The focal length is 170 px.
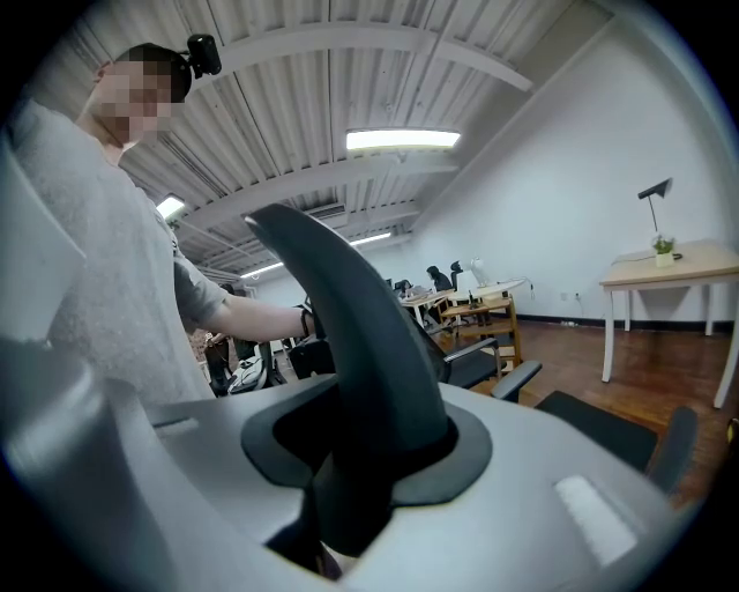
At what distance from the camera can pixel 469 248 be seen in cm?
292.9

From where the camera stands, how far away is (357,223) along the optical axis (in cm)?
369.7

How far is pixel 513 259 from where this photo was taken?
6.859 feet

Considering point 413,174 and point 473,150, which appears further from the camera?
point 413,174

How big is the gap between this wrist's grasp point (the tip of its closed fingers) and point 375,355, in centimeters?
5.2

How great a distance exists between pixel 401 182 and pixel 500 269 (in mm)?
2348

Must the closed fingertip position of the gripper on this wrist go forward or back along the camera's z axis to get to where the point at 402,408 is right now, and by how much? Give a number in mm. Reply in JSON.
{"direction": "back", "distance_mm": 43}

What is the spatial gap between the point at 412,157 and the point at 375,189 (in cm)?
99.0

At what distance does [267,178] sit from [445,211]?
3192 mm

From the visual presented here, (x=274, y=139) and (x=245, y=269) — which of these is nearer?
(x=274, y=139)

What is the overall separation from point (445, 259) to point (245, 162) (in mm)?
3969

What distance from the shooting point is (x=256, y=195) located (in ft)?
6.16

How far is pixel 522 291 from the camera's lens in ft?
6.75

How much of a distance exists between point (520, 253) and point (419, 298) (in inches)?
64.95

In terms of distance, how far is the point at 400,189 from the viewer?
3227 mm

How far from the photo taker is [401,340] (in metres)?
0.07

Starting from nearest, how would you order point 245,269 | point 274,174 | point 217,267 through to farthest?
point 274,174 < point 217,267 < point 245,269

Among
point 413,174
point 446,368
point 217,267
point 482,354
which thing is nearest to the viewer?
point 446,368

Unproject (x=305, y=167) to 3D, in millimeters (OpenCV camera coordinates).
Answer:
(-867, -1651, 1959)

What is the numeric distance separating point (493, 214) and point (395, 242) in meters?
2.68

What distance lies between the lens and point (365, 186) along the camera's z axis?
9.345ft

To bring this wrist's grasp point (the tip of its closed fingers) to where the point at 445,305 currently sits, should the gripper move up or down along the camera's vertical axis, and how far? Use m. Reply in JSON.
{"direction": "down", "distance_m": 0.107}

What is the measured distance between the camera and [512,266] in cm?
214.0

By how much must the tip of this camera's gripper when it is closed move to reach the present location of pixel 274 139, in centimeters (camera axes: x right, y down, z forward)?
(-100.8, -165.3, 124.4)

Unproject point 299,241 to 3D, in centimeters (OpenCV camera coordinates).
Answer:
(-2.9, -2.1, 6.7)

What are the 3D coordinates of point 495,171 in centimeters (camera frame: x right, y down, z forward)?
(173.9, -165.6, 182.8)
